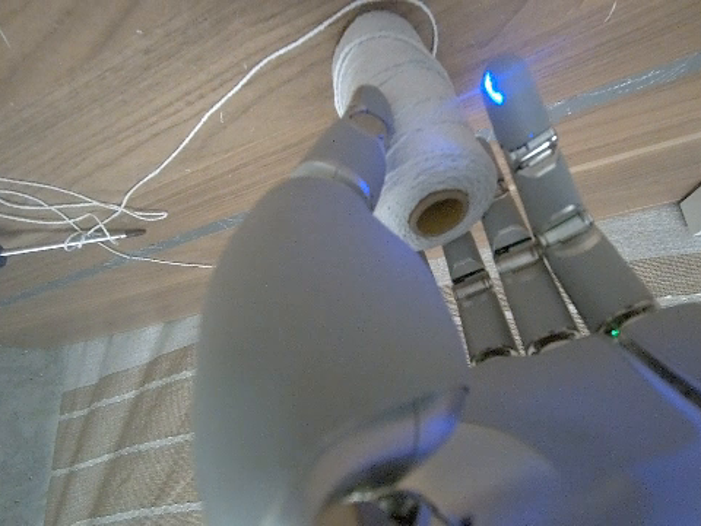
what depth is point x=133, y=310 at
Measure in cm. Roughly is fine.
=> 63 cm
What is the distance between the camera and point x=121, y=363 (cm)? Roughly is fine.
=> 79 cm
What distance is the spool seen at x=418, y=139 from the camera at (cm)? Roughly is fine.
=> 11 cm
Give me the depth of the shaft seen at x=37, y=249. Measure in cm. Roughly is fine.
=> 38 cm
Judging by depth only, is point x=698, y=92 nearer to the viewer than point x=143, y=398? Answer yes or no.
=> yes
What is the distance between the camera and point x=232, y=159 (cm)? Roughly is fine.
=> 26 cm
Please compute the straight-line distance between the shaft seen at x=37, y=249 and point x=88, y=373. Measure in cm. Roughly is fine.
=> 59 cm
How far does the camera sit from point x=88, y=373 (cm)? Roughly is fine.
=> 83 cm
